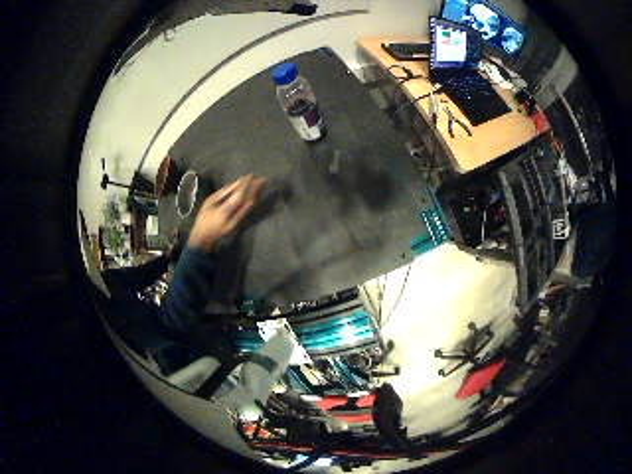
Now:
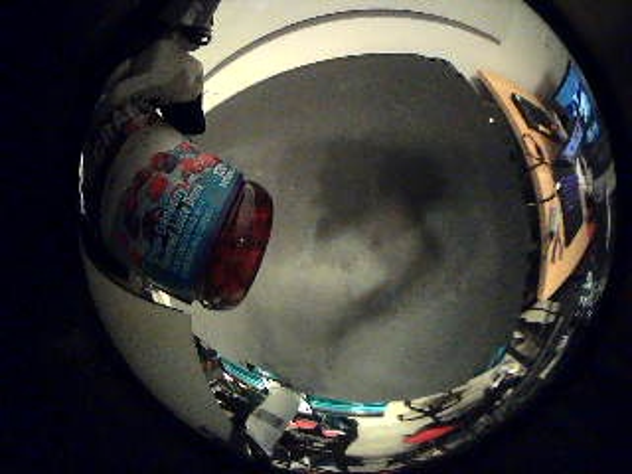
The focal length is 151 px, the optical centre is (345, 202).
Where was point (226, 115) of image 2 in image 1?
[187, 140]
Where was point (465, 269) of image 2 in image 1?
[333, 157]
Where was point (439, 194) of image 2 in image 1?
hidden
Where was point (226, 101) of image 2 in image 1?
[184, 131]
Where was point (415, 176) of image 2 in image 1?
hidden
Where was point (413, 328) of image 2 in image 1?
[313, 203]
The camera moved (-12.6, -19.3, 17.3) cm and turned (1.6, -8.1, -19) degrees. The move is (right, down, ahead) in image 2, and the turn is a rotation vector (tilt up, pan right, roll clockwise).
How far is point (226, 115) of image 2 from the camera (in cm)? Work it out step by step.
Same point in image 1: (187, 140)
Lens distortion: too large to triangulate
Estimated depth ≈ 38.7 cm
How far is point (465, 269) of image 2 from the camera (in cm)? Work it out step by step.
Same point in image 1: (333, 157)
Lens distortion: too large to triangulate
Estimated depth ≈ 17.7 cm
